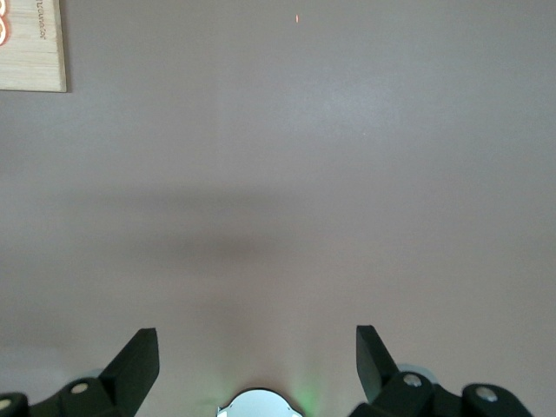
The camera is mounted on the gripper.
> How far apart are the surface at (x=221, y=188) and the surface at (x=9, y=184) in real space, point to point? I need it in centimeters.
40.9
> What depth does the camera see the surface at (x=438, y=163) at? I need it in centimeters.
61.3
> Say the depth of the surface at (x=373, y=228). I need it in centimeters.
64.2
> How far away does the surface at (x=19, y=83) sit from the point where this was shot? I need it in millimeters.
583
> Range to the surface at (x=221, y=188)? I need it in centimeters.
63.3
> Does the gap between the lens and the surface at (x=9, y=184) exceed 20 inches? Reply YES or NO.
YES
